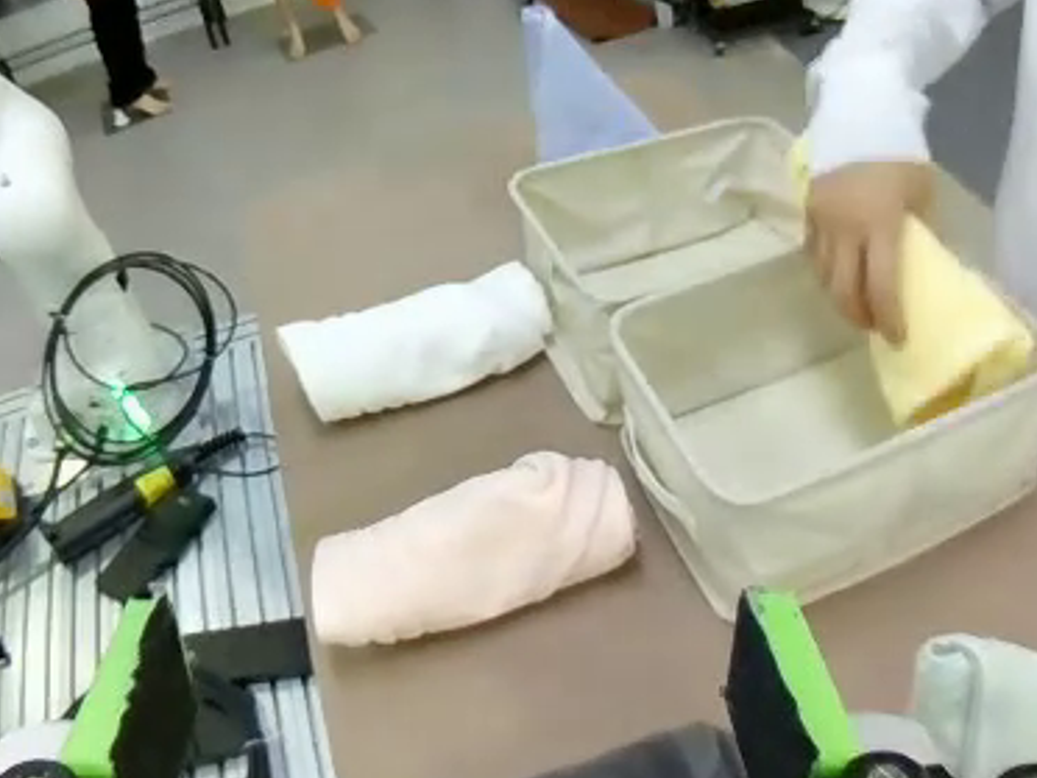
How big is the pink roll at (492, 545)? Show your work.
Actual span ≈ 24.2 cm
Edges: (310, 620), (624, 491)
Span in the image = √((624 - 310)² + (620 - 491)²) = 339 px
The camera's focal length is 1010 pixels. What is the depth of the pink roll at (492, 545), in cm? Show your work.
Depth = focal length × actual span / span in the image = 1010 × 24.2 / 339 = 72.1 cm
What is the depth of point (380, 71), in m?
3.604
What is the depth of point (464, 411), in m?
0.897
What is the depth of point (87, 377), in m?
1.103
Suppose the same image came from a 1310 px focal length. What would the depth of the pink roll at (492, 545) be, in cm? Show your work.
Depth = focal length × actual span / span in the image = 1310 × 24.2 / 339 = 93.5 cm
